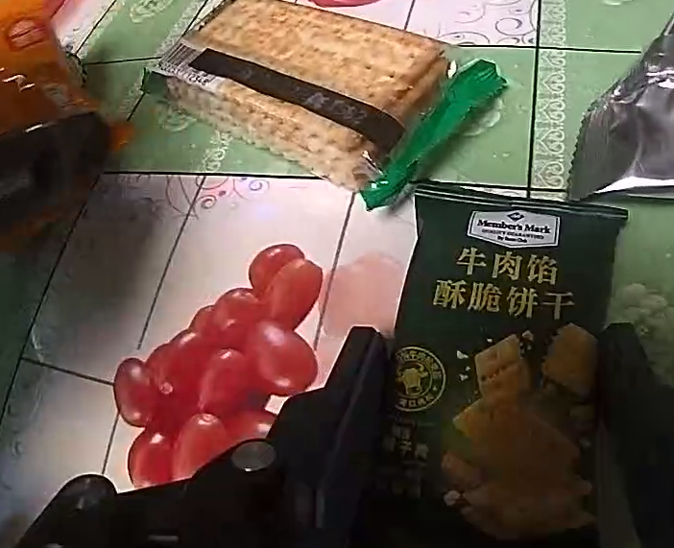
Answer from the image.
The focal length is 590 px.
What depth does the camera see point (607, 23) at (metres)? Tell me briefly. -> The depth is 0.169 m.
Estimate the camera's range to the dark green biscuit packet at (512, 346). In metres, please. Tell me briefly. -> The camera is 0.113 m from the dark green biscuit packet at (512, 346).
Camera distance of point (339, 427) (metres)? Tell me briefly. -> It's about 0.087 m away.
